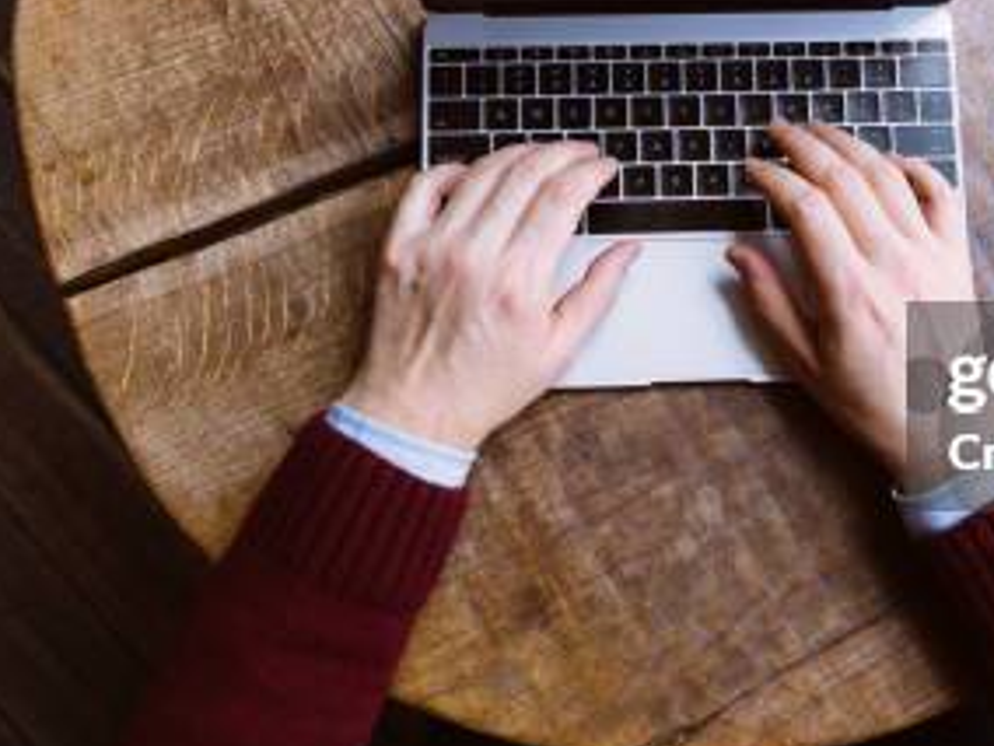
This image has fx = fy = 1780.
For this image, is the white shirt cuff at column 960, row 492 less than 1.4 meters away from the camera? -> Yes.
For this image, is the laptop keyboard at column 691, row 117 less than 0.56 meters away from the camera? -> No.
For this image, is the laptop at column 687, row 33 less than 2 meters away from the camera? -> Yes.
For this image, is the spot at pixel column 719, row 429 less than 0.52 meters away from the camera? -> No.
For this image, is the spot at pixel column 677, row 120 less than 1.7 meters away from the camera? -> Yes.
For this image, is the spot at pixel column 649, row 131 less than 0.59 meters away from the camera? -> No.
